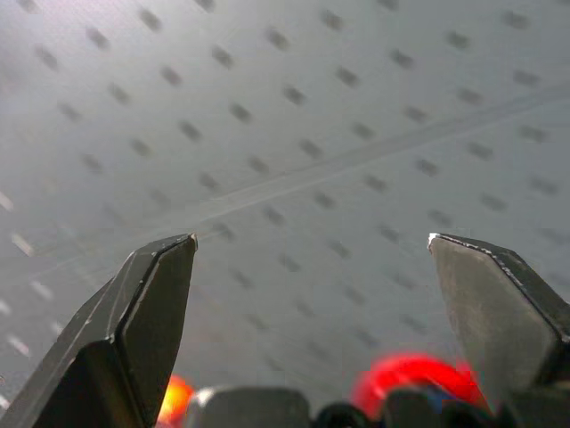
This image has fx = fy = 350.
Query: Which is farther out, the point at [565, 184] or the point at [158, 297]?
Result: Comparing the point at [158, 297] and the point at [565, 184], the more distant object is the point at [565, 184].
Query: Tell me how far into the scene the point at [297, 356] sits, measured from the camera.
Result: Relative to the camera, the point at [297, 356] sits at a depth of 0.171 meters.
Query: How far away from the viewer does the point at [549, 163] sit?
Result: In this image, the depth of the point at [549, 163] is roughly 0.152 meters.
Query: How much distance separates the camera from the point at [106, 140]?
Result: The distance between the lens and the point at [106, 140] is 0.157 meters.
Query: Looking at this photo, what's the depth of the point at [158, 128]?
Result: The point at [158, 128] has a depth from the camera of 0.155 meters.
Query: Distance from camera to the point at [52, 276]: does it exceed 0.4 meters?
Result: nope
